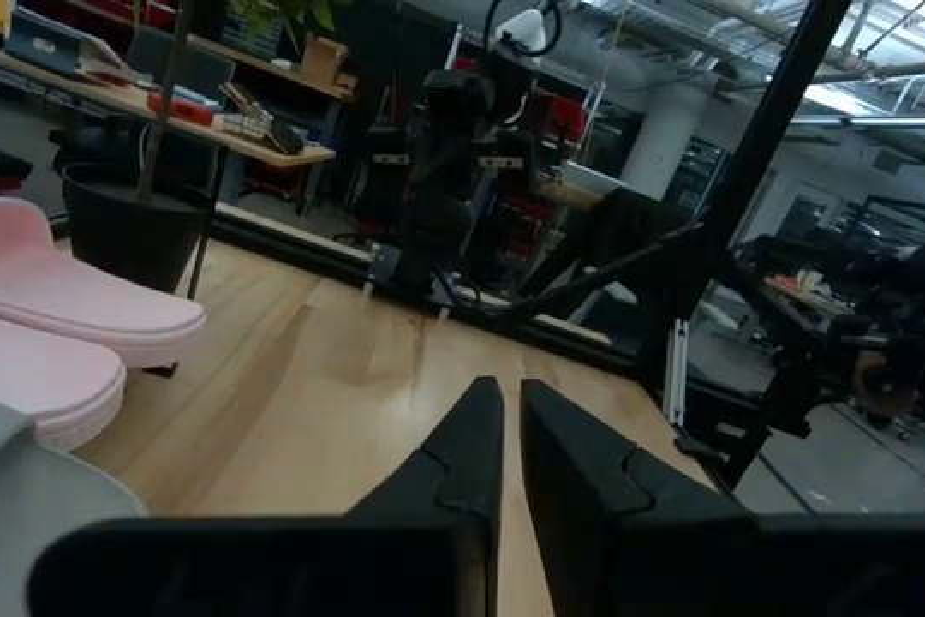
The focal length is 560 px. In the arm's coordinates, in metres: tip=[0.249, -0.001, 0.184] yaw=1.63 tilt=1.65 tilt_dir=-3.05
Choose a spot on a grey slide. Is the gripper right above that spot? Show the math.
Grey slide: at (5, 494)
Going straight down, the gripper lands: below the picture
Gap right in the picture ~ -0.144 m
Gap up in the picture ~ 0.083 m
Picture right, in the arm's axes = (cos(yaw), sin(yaw)) = (cos(1.63), sin(1.63)) = (-0.059, 0.998)
Picture up, in the arm's axes = (-sin(yaw), cos(yaw)) = (-0.998, -0.059)
Move = gap right * picture right + gap up * picture up = -0.144 * (-0.059, 0.998) + 0.083 * (-0.998, -0.059) = (-0.074, -0.149) m
Goal = tip + move = (0.249, -0.001) + (-0.074, -0.149) = (0.175, -0.150) m
Distance to move = sqrt((-0.074)**2 + (-0.149)**2) = 0.166 m
Lined up (within 0.02 m)? 0.166 >= 0.02, so no
